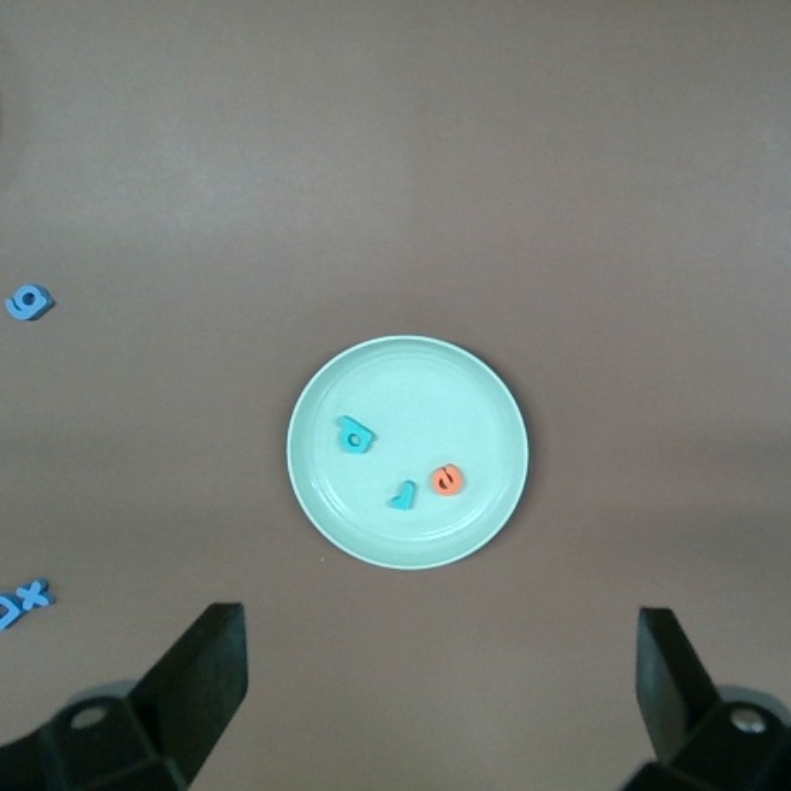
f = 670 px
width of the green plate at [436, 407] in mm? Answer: Looks like 199 mm.
